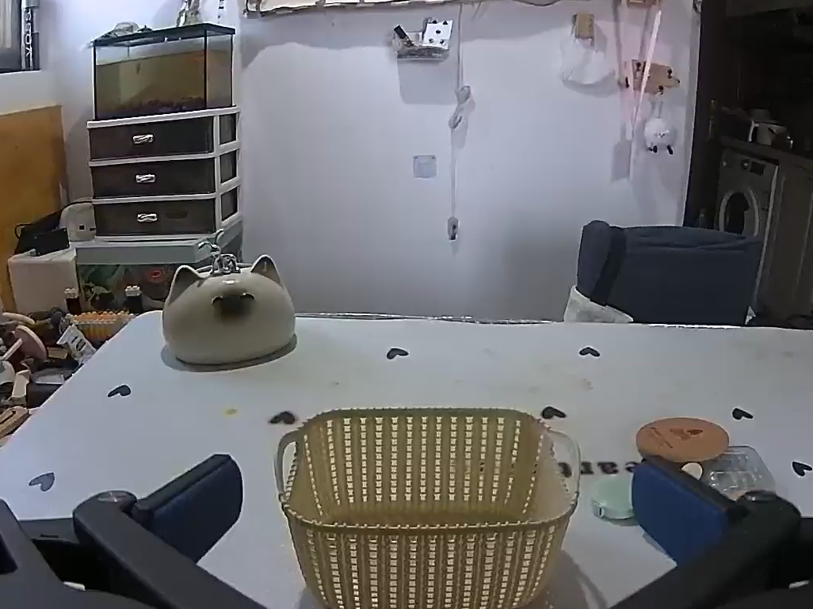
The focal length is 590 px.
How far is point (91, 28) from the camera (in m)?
1.228
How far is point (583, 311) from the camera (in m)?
1.071
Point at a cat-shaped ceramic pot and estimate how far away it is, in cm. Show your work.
Pixel: (227, 320)
Opposite edges: (222, 272), (233, 363)
Apparent size = √((233 - 222)² + (363 - 272)²) = 92 px
True size ≈ 11.3 cm
Distance = focal length × true size / apparent size = 590 × 11.3 / 92 = 72.5 cm
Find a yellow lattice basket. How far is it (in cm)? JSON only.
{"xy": [427, 504], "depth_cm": 47.8}
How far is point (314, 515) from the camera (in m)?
0.437
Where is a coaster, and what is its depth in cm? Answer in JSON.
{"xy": [682, 437], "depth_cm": 55.7}
